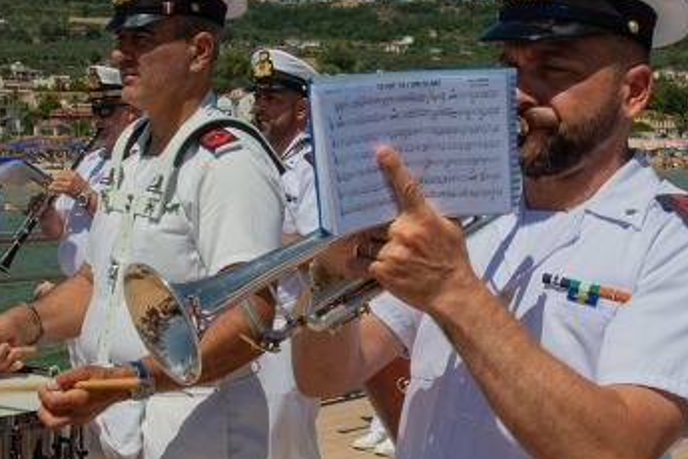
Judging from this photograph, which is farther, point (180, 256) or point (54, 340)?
point (54, 340)

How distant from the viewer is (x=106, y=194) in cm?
340

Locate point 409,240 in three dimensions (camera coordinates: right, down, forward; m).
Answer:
(0.11, 0.02, 1.66)

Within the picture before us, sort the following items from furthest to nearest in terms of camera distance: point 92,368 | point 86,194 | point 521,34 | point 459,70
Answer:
point 86,194 > point 92,368 > point 521,34 > point 459,70

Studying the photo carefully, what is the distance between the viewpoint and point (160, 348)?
220 centimetres

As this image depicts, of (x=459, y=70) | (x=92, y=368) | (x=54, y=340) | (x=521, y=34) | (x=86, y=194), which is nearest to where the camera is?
(x=459, y=70)

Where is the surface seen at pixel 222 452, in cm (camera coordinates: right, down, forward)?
(-35, 64, 301)

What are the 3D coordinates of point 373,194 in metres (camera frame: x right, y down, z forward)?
(0.05, -0.06, 1.63)

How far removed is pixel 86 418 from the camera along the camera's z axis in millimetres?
2806

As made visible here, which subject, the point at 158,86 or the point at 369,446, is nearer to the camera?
the point at 158,86

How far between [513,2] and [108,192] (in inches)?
67.3

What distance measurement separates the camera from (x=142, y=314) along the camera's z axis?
2276 mm

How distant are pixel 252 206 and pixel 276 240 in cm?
15

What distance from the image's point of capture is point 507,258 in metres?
2.23

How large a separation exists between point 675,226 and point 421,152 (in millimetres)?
680

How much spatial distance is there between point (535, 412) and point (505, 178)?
39 centimetres

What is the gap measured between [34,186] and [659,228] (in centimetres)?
612

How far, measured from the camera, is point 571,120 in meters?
2.09

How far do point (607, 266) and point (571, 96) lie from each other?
0.35 metres

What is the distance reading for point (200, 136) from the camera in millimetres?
3107

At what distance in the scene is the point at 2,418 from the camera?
2.94 metres

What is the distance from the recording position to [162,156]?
3.14m

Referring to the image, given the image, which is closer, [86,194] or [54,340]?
[54,340]
